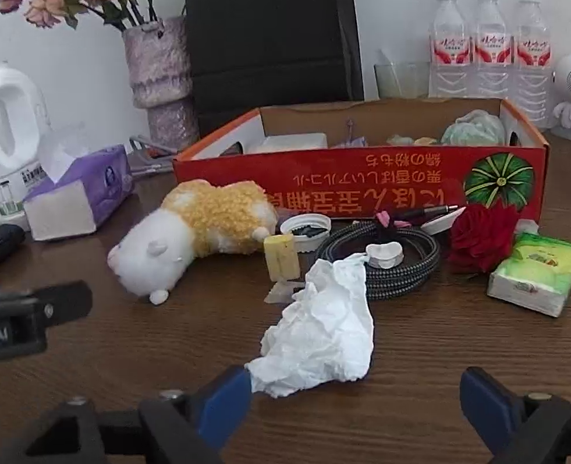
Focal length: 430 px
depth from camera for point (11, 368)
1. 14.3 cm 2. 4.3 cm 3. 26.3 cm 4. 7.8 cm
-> 3
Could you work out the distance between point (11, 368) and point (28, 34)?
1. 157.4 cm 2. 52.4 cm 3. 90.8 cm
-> 3
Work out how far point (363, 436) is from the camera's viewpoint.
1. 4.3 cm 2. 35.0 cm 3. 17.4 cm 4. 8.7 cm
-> 3
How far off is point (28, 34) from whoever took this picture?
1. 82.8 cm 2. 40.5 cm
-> 1
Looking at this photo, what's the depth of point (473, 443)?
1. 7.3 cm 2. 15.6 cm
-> 2
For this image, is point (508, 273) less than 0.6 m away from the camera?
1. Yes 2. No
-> 1
